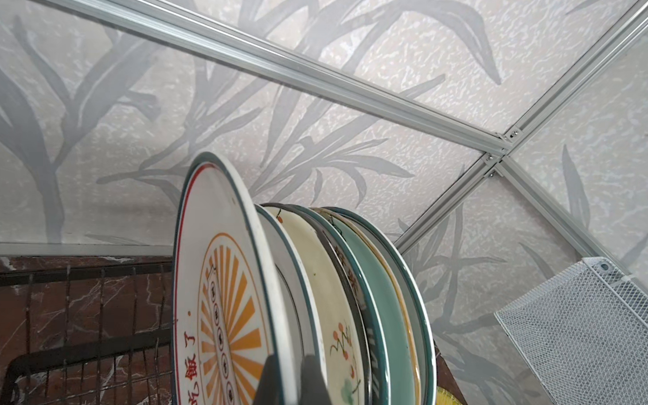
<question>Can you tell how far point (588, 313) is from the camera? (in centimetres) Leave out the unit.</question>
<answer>56.7</answer>
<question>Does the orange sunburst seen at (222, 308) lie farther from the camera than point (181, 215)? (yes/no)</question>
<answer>no</answer>
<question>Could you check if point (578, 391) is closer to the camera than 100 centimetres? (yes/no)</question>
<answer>yes</answer>
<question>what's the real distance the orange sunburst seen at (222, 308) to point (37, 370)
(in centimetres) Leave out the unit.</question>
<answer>36.4</answer>
